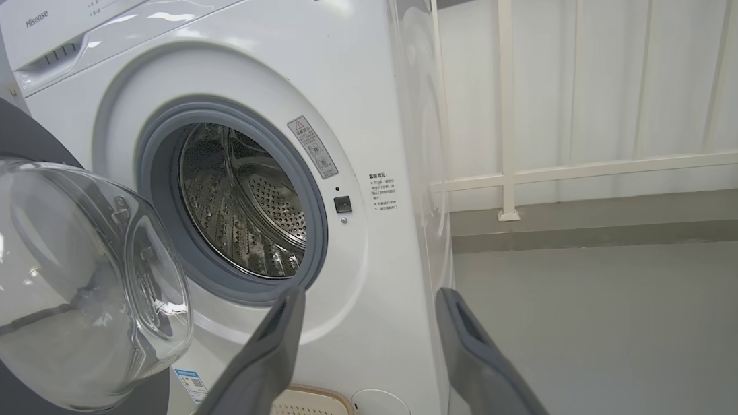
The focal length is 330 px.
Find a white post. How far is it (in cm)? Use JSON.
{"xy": [508, 214], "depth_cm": 112.4}
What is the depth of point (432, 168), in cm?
53.9
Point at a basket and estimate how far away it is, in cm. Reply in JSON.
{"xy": [310, 406], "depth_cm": 58.3}
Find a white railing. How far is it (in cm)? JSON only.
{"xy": [490, 180], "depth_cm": 109.3}
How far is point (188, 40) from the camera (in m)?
0.374
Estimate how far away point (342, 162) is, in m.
0.399
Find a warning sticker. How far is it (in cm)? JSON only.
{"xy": [298, 125], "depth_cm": 39.6}
